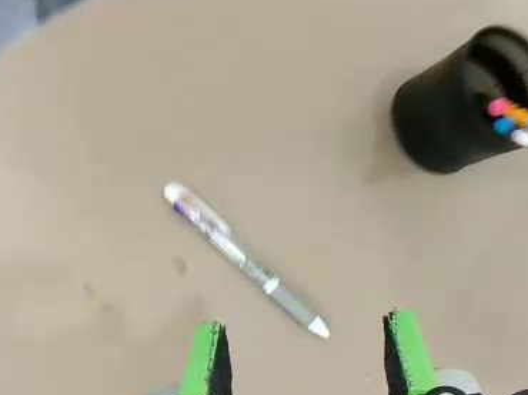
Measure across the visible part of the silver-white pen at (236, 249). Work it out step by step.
True size ≈ 14.4 cm
Edge pixels: (166, 184), (329, 335)
Size in the image = √((329 - 166)² + (335 - 184)²) = 222 px
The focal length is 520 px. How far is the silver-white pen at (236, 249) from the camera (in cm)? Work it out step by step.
Depth = focal length · true size / size in the image = 520 · 14.4 / 222 = 33.7 cm
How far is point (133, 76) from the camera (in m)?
0.325
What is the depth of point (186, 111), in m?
0.333
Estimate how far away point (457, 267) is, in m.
0.377
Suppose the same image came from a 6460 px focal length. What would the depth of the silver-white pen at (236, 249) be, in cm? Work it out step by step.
Depth = focal length · true size / size in the image = 6460 · 14.4 / 222 = 419.0 cm
